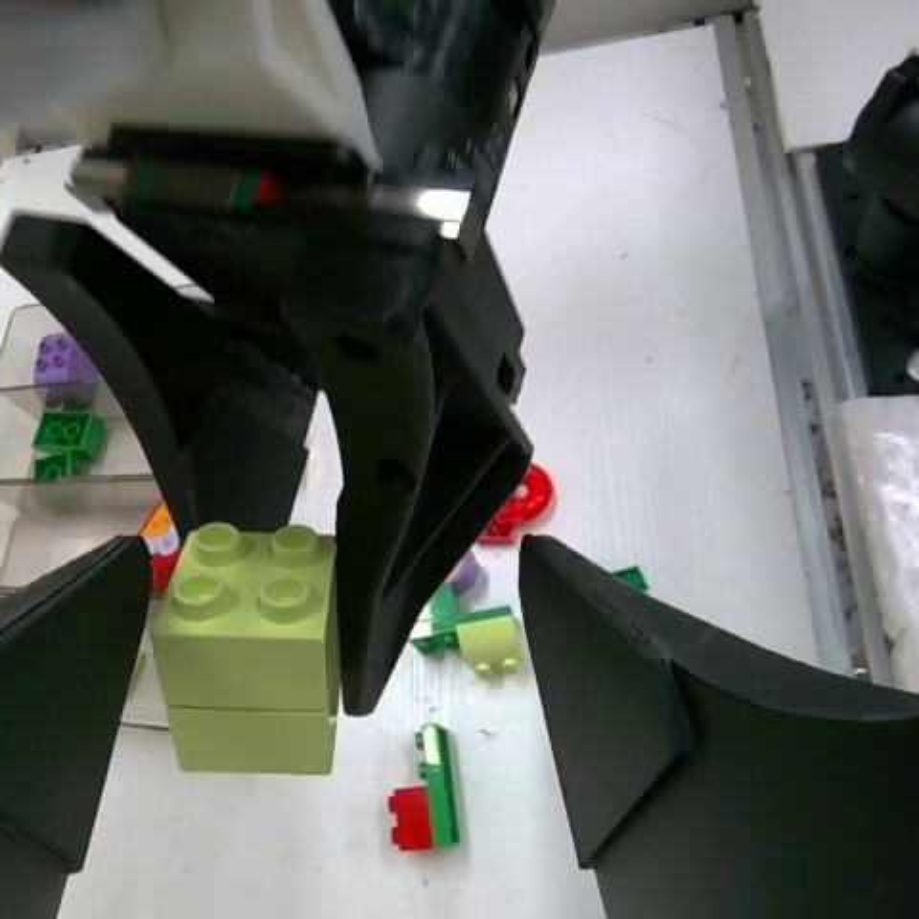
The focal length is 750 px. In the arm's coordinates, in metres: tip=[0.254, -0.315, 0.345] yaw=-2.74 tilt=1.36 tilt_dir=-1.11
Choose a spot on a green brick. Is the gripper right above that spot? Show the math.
Green brick: at (244, 630)
Going straight down, the gripper lands at: (331, 554)
Error right in the image ≈ -0.012 m
Error up in the image ≈ -0.018 m
Image right, in the arm's axes = (cos(yaw), sin(yaw)) = (cos(-2.74), sin(-2.74)) = (-0.920, -0.391)
Image up, in the arm's axes = (-sin(yaw), cos(yaw)) = (0.391, -0.920)
Move = error right × image right + error up × image up = -0.012 × (-0.920, -0.391) + (-0.018) × (0.391, -0.920) = (0.004, 0.021) m
Target = tip + move = (0.254, -0.315) + (0.004, 0.021) = (0.258, -0.294) m
Distance to move = √(0.004² + 0.021²) = 0.021 m
Lined up (within 0.02 m)? 0.021 ≥ 0.02, so no
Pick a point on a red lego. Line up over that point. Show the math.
Red lego: at (410, 803)
Going straight down, the gripper lands at: (331, 554)
Error right in the image ≈ -0.056 m (as if seen from straight overhead; perspective puts the point's pixel right of the landing spot)
Error up in the image ≈ -0.032 m
Image right, in the arm's axes = (cos(yaw), sin(yaw)) = (cos(-2.74), sin(-2.74)) = (-0.920, -0.391)
Image up, in the arm's axes = (-sin(yaw), cos(yaw)) = (0.391, -0.920)
Move = error right × image right + error up × image up = -0.056 × (-0.920, -0.391) + (-0.032) × (0.391, -0.920) = (0.039, 0.051) m
Target = tip + move = (0.254, -0.315) + (0.039, 0.051) = (0.293, -0.264) m
Distance to move = √(0.039² + 0.051²) = 0.064 m
Already lined up (within 0.02 m)? 0.064 ≥ 0.02, so no
